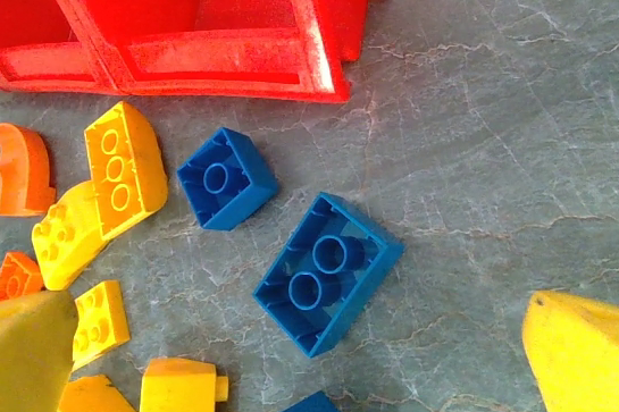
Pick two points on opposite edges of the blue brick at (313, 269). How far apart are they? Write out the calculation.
Actual span ≈ 3.5 cm
Edge pixels: (284, 248), (364, 305)
Apparent span = √((364 − 284)² + (305 − 248)²) = 98 px
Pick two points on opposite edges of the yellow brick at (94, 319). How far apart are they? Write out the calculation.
Actual span ≈ 3.2 cm
Edge pixels: (89, 291), (102, 355)
Apparent span = √((102 − 89)² + (355 − 291)²) = 65 px
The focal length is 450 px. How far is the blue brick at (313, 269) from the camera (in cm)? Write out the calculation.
Depth = focal length × actual span / apparent span = 450 × 3.5 / 98 = 16.1 cm
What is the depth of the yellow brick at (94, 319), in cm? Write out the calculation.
Depth = focal length × actual span / apparent span = 450 × 3.2 / 65 = 22.2 cm
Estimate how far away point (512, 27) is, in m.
0.16
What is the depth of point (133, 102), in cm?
26.1
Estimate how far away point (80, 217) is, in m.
0.23
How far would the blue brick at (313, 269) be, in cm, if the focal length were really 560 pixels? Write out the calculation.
Depth = focal length × actual span / apparent span = 560 × 3.5 / 98 = 20.0 cm
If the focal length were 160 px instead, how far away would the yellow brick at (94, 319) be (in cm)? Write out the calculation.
Depth = focal length × actual span / apparent span = 160 × 3.2 / 65 = 7.9 cm
